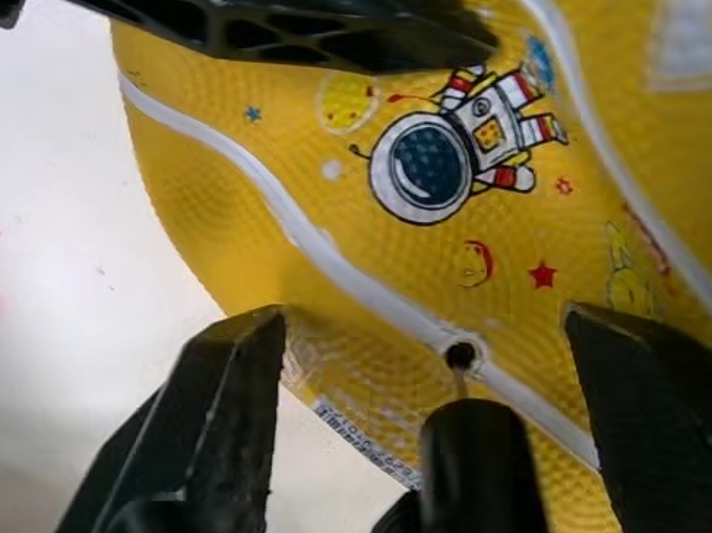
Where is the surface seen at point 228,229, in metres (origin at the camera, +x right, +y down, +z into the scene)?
(-0.027, -0.008, 0.121)

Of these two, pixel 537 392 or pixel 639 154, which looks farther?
pixel 537 392

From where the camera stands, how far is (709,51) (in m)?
0.066

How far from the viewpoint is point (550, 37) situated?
0.283 feet

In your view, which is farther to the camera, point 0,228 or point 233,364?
point 0,228

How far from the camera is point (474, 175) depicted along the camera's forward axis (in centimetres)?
10.2

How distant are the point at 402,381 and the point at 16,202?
0.498ft

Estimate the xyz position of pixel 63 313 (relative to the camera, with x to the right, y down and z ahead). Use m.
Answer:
(-0.095, 0.015, 0.187)

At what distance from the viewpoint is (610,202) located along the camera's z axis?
0.092m

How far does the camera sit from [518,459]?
0.265ft

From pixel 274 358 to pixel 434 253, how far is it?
3.5cm

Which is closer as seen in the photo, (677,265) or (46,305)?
(677,265)

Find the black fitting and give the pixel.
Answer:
(481, 494)

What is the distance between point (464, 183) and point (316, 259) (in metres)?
0.032

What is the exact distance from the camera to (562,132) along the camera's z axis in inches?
3.72

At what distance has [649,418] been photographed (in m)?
0.075

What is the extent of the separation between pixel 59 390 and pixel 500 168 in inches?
6.17

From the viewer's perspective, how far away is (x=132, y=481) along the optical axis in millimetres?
61
